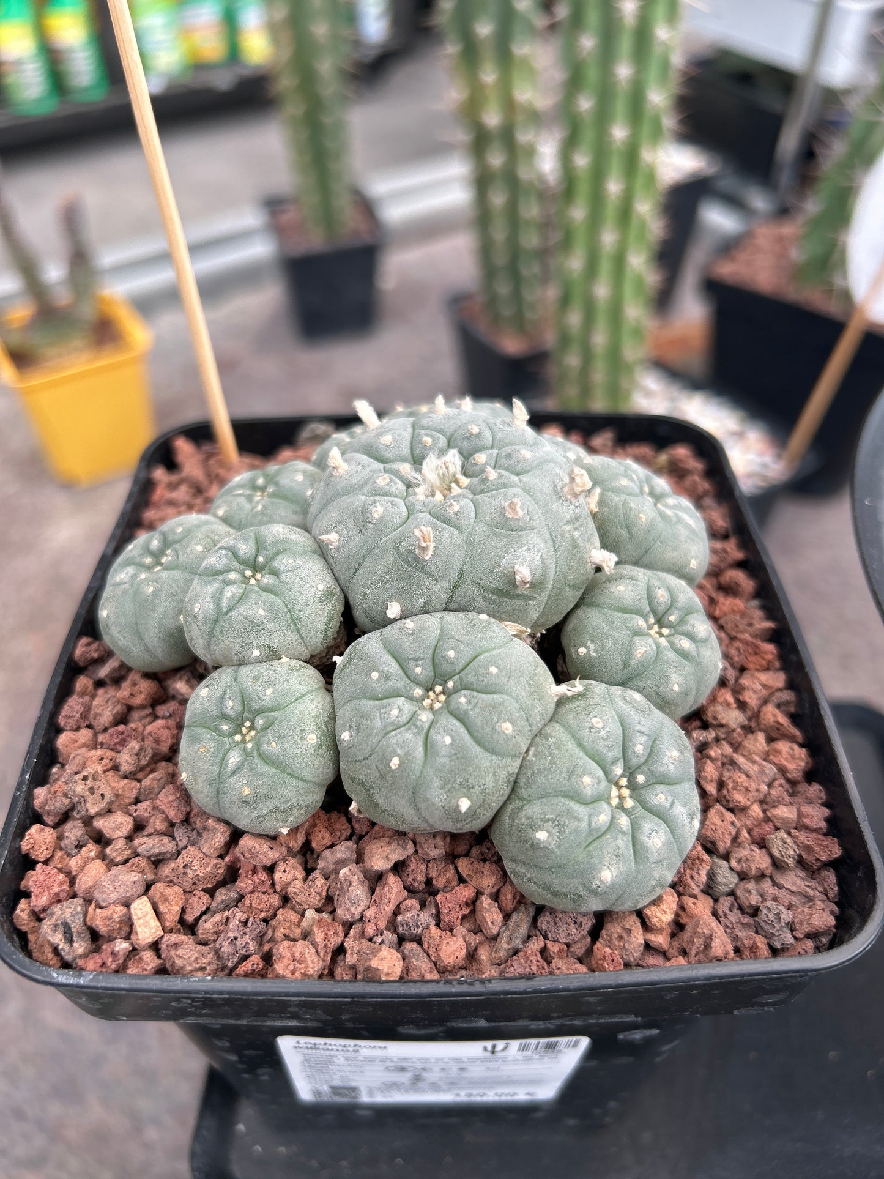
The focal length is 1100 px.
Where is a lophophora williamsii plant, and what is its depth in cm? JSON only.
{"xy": [442, 647], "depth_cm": 21.3}
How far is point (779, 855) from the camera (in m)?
0.234
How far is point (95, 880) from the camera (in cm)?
23.0
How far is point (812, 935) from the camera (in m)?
0.224
